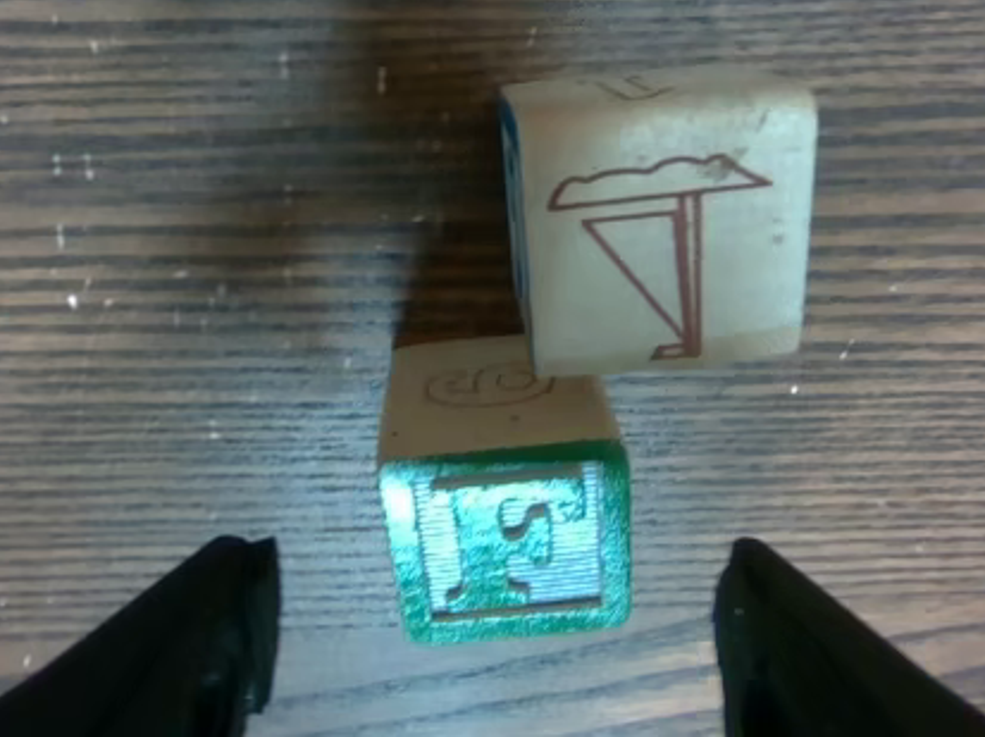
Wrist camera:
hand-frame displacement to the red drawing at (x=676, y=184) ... 0.9 in to the right, then 1.9 in up, then 0.2 in forward
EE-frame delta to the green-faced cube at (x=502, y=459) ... 0.2 in to the right, then 0.8 in up, then 0.1 in back
